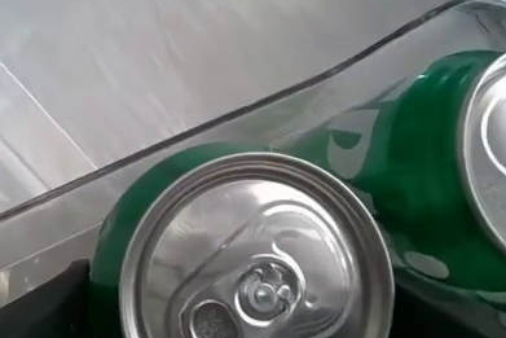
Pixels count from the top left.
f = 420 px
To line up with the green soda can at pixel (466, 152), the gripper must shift right.
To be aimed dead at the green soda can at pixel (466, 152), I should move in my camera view up.
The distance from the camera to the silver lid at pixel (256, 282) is 8 centimeters.
